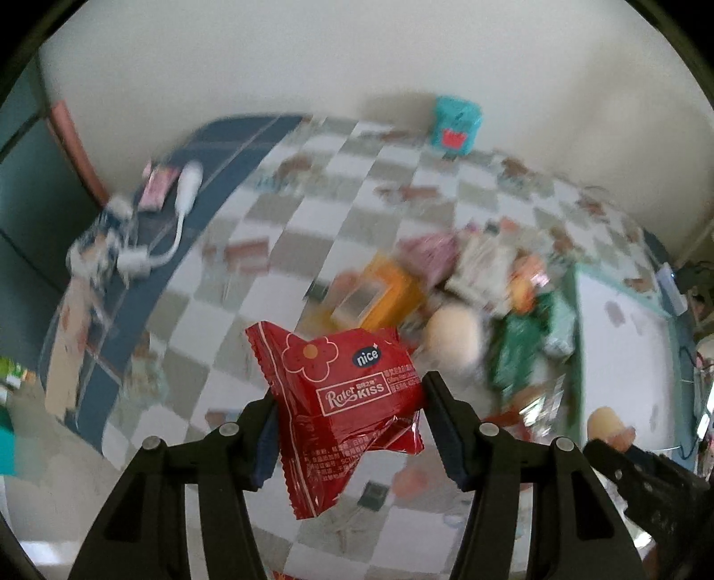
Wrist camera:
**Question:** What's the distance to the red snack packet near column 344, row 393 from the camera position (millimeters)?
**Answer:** 92mm

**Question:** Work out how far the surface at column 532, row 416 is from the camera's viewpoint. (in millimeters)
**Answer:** 188mm

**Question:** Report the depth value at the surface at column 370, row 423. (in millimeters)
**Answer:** 90mm

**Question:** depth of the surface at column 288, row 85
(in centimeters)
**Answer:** 42.5cm

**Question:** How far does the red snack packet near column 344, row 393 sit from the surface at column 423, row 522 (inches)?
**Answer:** 7.2in

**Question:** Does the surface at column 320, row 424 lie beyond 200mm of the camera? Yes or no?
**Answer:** No

